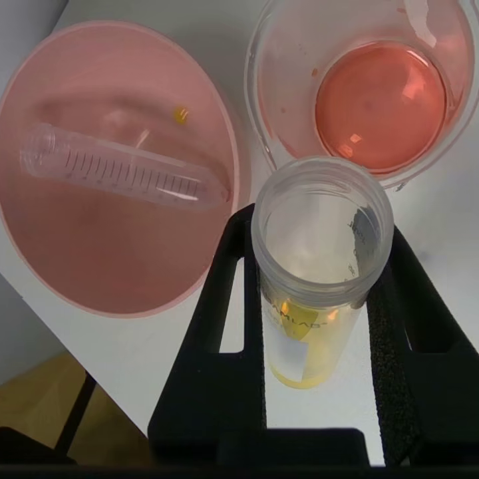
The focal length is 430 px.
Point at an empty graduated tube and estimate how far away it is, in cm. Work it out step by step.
Location: (121, 169)
Edge pixels: (23, 146), (222, 190)
Size in the image = √((222 − 23)² + (190 − 146)²) = 204 px
Actual size ≈ 11.6 cm
Distance = focal length × actual size ÷ size in the image = 430 × 11.6 ÷ 204 = 24.5 cm
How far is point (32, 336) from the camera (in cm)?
68.2
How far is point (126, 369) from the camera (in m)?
0.329
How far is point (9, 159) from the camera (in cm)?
24.2
